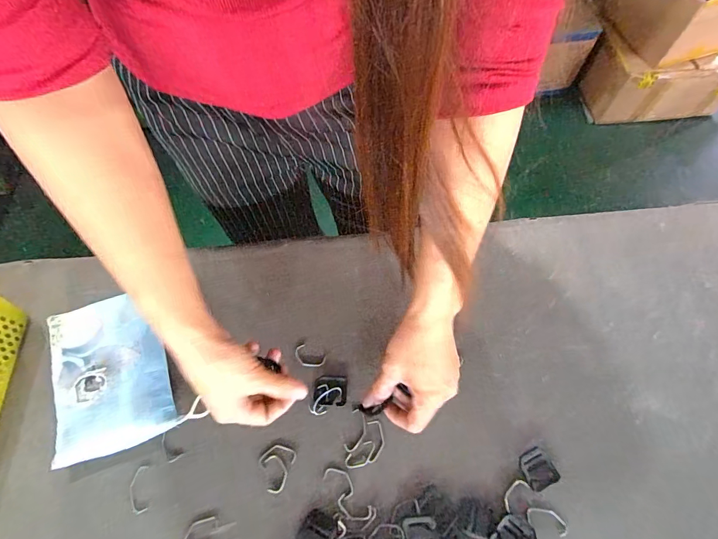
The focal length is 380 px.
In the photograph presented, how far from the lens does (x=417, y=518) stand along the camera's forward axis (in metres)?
0.35

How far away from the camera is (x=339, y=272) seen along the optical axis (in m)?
0.46

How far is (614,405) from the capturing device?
39.8cm

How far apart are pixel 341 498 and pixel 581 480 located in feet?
0.76

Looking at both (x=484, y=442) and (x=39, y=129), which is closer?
(x=39, y=129)

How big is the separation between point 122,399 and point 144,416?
0.03 m

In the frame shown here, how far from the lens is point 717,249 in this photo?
1.516ft

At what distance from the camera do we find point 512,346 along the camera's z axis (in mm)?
421

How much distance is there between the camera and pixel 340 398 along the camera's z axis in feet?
1.31

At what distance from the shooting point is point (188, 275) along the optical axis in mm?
308

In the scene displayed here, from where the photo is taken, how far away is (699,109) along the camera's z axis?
1.27 metres

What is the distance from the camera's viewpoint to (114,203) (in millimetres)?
273

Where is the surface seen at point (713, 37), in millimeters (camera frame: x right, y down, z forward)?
(1020, -666, 1093)

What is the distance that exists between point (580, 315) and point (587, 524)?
0.21 meters

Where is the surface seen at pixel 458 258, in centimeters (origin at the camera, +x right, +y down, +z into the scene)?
(8.1, -0.9, 30.7)

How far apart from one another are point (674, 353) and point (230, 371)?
462 mm

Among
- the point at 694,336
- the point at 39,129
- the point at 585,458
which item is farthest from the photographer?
the point at 694,336

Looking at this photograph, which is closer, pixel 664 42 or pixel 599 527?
pixel 599 527

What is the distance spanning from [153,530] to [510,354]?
39.5 centimetres

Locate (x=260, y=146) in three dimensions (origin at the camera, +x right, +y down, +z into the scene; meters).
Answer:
(-0.116, -0.145, 0.448)

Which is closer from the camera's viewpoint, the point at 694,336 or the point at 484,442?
the point at 484,442

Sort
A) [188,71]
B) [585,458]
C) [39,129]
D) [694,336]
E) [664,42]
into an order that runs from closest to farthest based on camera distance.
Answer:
[39,129], [188,71], [585,458], [694,336], [664,42]

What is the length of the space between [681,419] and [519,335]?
0.17 meters
